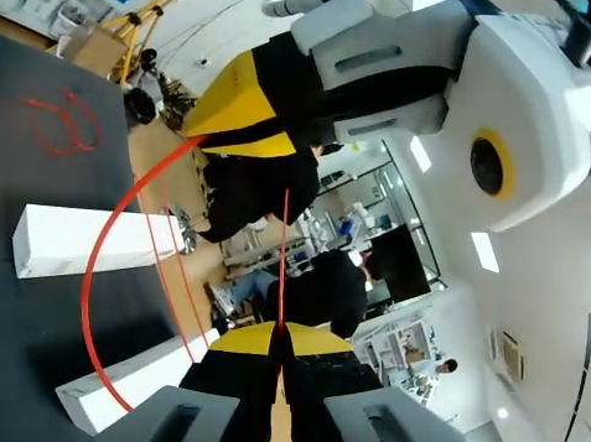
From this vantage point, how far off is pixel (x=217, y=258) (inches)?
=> The depth is 80.5in.
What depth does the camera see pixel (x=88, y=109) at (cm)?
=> That's 40.3cm.
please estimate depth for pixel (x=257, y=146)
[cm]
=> 12.0cm, roughly.
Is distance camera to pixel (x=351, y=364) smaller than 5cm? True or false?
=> false
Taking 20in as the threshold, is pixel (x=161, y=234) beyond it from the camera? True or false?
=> false
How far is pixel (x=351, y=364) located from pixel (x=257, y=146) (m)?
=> My estimate is 0.100m.
